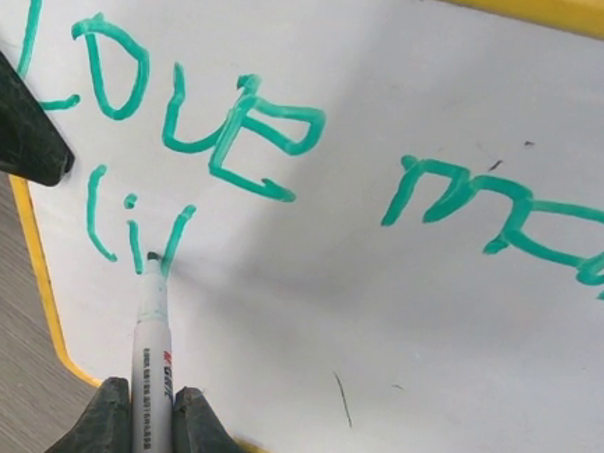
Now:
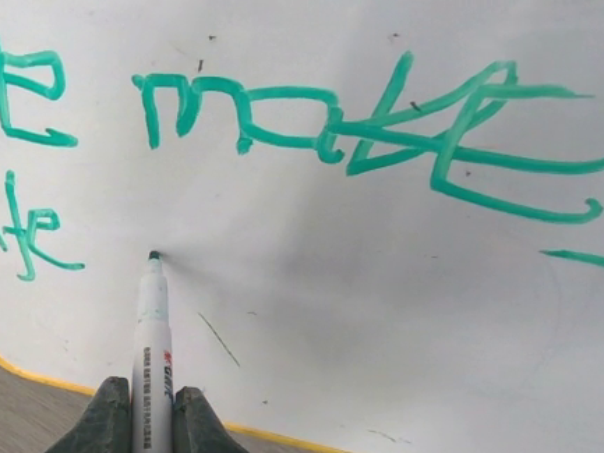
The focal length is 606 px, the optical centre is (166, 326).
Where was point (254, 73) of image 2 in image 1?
[555, 186]
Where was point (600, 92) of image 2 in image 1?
out of view
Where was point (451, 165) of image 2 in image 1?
out of view
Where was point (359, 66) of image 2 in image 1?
out of view
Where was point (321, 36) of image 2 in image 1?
out of view
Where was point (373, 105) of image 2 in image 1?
out of view
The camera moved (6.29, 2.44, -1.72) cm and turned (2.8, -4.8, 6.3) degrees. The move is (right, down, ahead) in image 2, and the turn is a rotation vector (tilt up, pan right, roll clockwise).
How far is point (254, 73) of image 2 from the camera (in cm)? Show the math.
In image 1: (555, 186)
Lens distortion: small
With the camera's turn undone = (555, 186) rotated by (-2.8, 4.8, -6.3) degrees = (608, 163)
Parallax in x = 608 - 254 = 354 px
Pixels from centre = 608 - 166 = 442 px
Depth = (focal length × move right - pixels from centre × move ahead) / parallax = (606 × 6.29 - 442 × (-1.72)) / 354 = (3811.74 - (-760.24)) / 354 = 4571.98 / 354 = 12.9 cm
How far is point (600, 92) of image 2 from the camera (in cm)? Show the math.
In image 1: out of view, so can't triangulate
Depth by eye ≈ 10.7 cm
